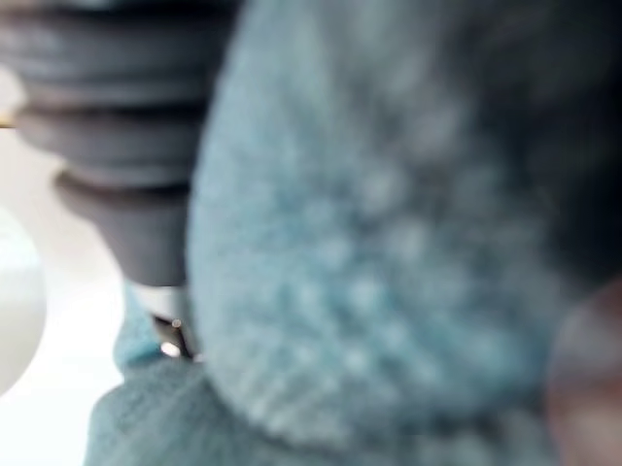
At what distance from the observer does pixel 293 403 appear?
0.252 feet

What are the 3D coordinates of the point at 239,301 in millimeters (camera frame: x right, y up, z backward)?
(-18, -16, -83)

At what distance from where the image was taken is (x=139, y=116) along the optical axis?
0.265 ft

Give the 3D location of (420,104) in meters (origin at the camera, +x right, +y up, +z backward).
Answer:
(0.028, 0.033, -0.069)

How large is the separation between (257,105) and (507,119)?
2.54 inches

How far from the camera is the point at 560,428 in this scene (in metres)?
0.075

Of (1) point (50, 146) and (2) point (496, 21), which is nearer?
(2) point (496, 21)

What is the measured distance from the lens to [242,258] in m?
0.080

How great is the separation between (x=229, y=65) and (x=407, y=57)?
0.045 metres

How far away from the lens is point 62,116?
3.14 inches

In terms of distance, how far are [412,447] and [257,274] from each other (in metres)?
0.079

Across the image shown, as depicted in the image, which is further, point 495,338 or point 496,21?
point 495,338

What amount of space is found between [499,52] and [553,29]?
0.037 feet

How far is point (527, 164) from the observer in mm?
63

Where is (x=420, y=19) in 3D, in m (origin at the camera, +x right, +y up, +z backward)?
(0.027, 0.051, -0.066)

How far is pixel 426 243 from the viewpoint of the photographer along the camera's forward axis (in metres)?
0.067

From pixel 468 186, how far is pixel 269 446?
0.276 ft

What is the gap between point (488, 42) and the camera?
6.3 cm

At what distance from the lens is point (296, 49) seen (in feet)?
0.257

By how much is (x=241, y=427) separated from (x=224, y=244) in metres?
0.057

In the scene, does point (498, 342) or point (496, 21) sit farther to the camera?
point (498, 342)
